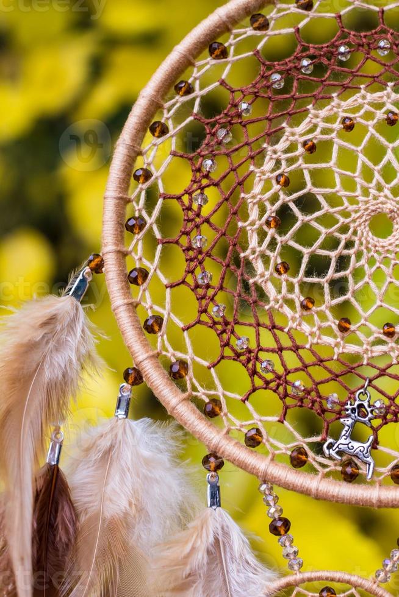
longest side of the reindeer pendant: 2.8 centimeters
viewer distance to the reindeer pendant: 24.0 centimeters
the reindeer pendant real width: 1.3 centimeters
Euclidean distance the reindeer pendant @ (348, 424) to the hanging bead chain @ (280, 527): 3.8 centimeters
